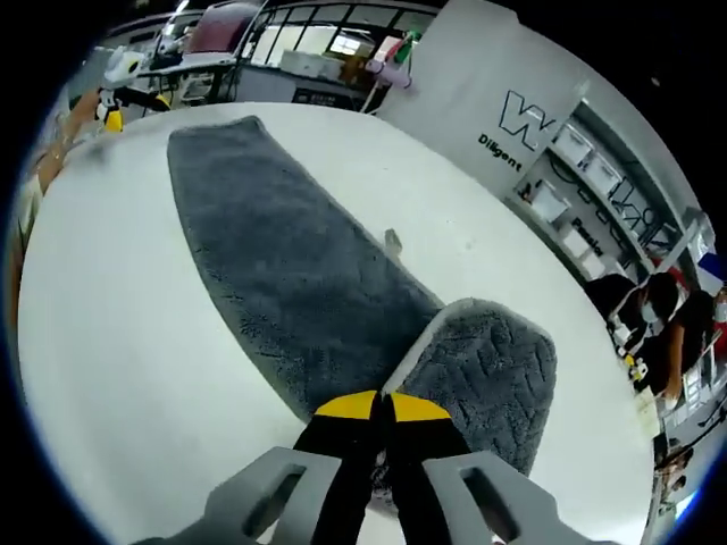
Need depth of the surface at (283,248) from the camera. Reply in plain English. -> Looks like 19.1 cm.
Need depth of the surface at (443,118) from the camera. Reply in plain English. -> Looks like 202.2 cm.
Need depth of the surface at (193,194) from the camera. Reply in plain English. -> Looks like 17.6 cm.
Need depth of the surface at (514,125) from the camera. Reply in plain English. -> Looks like 172.4 cm.
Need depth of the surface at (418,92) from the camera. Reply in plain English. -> Looks like 192.9 cm.
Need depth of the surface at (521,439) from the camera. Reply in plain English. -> Looks like 11.8 cm.
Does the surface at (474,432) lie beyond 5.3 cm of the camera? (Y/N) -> Y
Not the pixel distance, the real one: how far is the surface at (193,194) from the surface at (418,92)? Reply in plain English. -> The distance is about 268.9 cm.
